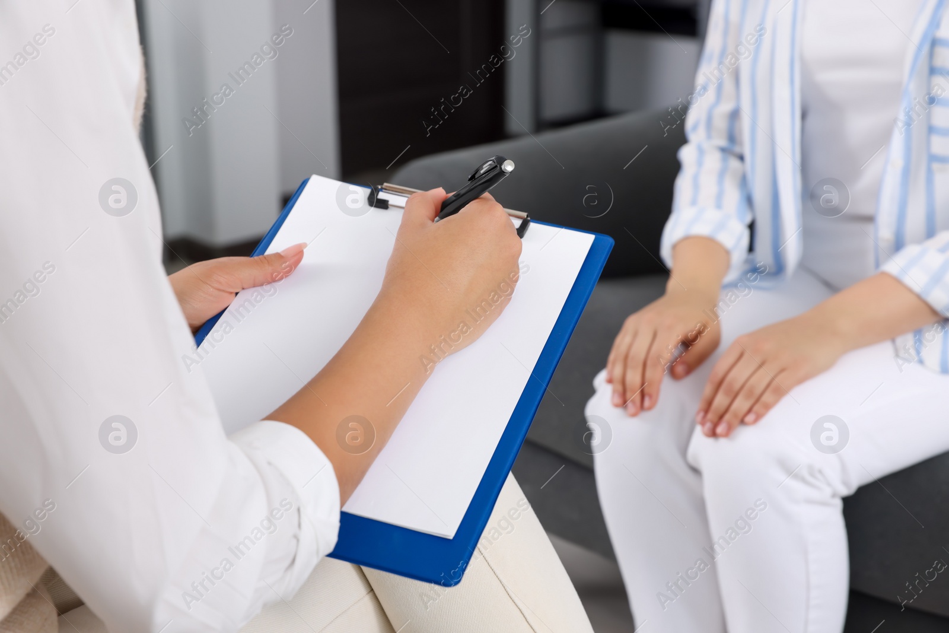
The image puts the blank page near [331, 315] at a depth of 0.858 m.
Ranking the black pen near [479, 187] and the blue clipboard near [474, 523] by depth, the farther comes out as the black pen.
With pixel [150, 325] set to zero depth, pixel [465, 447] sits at 0.160 m.
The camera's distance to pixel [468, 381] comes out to 0.807 m.
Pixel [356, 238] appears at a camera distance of 0.902 m.
